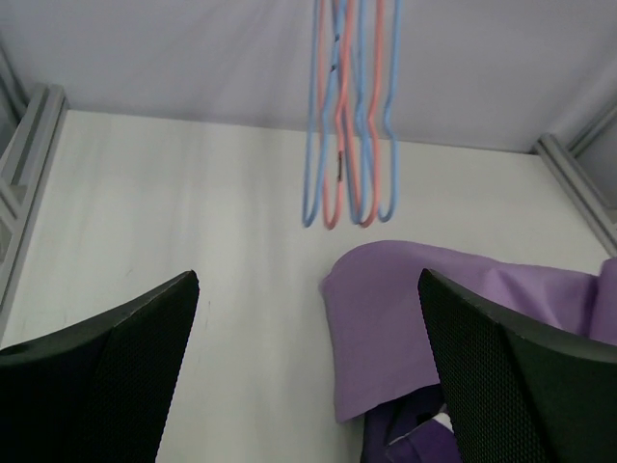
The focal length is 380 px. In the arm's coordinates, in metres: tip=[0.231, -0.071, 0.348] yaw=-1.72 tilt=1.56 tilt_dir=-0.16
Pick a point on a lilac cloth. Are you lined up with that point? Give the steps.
Lilac cloth: pixel (369, 289)
Going straight down, the gripper lands at: (248, 435)
Error right in the picture ~ 0.116 m
Error up in the picture ~ 0.134 m
Picture right, in the arm's axes = (cos(yaw), sin(yaw)) = (cos(-1.72), sin(-1.72)) = (-0.149, -0.989)
Picture up, in the arm's axes = (-sin(yaw), cos(yaw)) = (0.989, -0.149)
Move = error right * picture right + error up * picture up = 0.116 * (-0.149, -0.989) + 0.134 * (0.989, -0.149) = (0.115, -0.135) m
New position = tip + move = (0.231, -0.071) + (0.115, -0.135) = (0.346, -0.206) m
Length of the move = sqrt(0.115**2 + (-0.135)**2) = 0.177 m
Lined up (within 0.02 m)? 0.177 >= 0.02, so no
